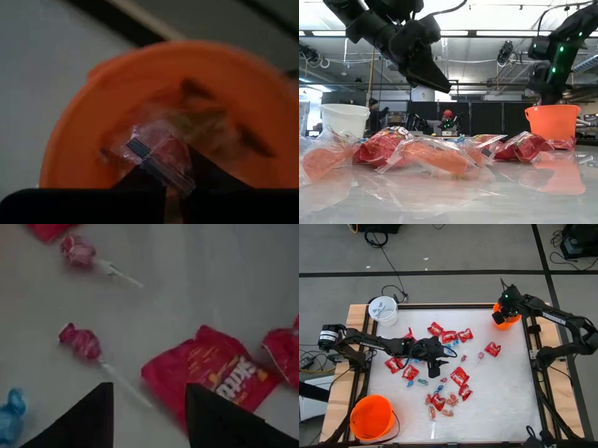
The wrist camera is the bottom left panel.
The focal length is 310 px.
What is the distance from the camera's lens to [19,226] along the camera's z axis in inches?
12.36

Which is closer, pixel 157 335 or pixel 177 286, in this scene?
pixel 157 335

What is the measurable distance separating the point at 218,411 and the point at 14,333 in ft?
0.683

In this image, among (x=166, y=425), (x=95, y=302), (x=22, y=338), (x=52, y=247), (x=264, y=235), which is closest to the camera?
(x=166, y=425)

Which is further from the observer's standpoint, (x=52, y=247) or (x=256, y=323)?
(x=52, y=247)

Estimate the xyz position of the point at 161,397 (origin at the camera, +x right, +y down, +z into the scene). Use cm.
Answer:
(0.8, 4.3, 21.6)

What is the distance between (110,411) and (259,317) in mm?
221

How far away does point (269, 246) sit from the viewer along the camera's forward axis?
0.327 metres

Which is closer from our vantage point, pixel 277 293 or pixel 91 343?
pixel 91 343

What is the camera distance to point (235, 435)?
0.229 ft

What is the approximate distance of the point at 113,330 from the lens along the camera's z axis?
0.256m

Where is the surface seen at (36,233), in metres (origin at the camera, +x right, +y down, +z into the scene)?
(-0.111, -0.102, 0.302)

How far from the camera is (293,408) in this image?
23.3 centimetres

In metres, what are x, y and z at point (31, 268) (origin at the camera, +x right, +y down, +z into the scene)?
(-0.111, -0.063, 0.284)

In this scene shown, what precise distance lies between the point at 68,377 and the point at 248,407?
133 millimetres

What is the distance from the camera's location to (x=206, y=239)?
0.325m

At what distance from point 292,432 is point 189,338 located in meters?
0.100

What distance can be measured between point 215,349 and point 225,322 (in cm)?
4.1

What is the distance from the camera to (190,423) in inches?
3.89

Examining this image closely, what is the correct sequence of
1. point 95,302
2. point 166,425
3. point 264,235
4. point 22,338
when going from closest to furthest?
point 166,425 → point 22,338 → point 95,302 → point 264,235

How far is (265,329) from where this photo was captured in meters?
0.270

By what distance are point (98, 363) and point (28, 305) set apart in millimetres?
84

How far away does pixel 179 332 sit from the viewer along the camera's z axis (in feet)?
0.855
